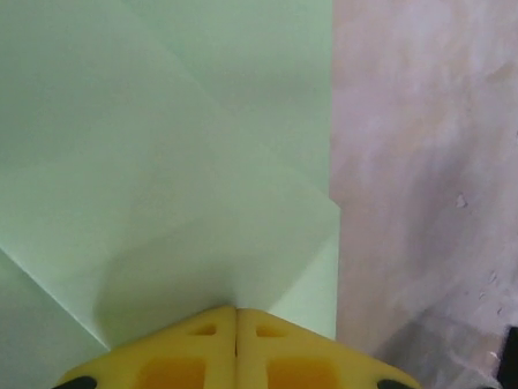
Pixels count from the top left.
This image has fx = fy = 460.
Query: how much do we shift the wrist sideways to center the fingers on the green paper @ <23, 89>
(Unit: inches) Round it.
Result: 1 inch to the left, more or less.
